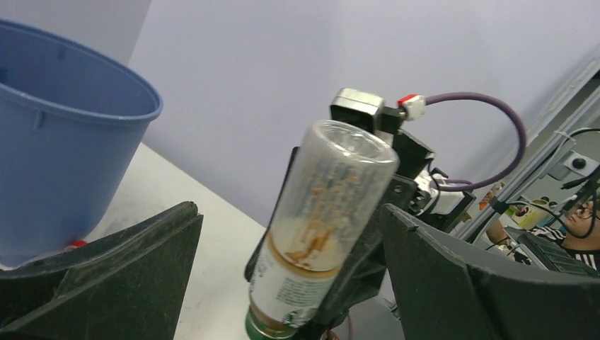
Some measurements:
What is the lateral distance, with direction, from the gripper tips to the tilted bottle @ (321, 220)? Answer: My estimate is 0.017 m right.
What is the remaining forward travel for the fingers to reach the bin @ (56, 163)? Answer: I'd say 0.153 m.
Work out how far left or right the bin @ (56, 163) is from the claw. Answer: About 0.284 m left.
